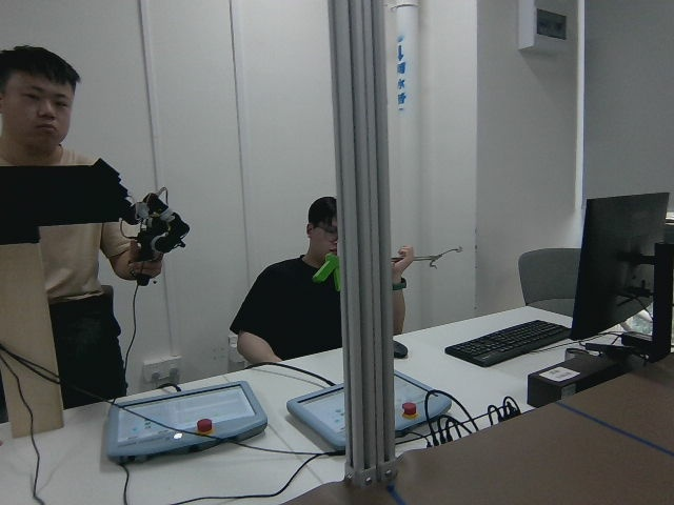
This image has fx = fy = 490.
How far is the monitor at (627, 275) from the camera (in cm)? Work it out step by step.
Actual span: about 31.8 cm
Opposite edges: (622, 321), (636, 195)
Span in the image = sqrt((636 - 622)^2 + (321 - 195)^2) = 127 px
Depth = focal length * actual span / span in the image = 490 * 31.8 / 127 = 122.7 cm
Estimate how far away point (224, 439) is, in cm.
92.6
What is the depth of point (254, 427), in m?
0.95
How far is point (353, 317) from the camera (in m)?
0.59
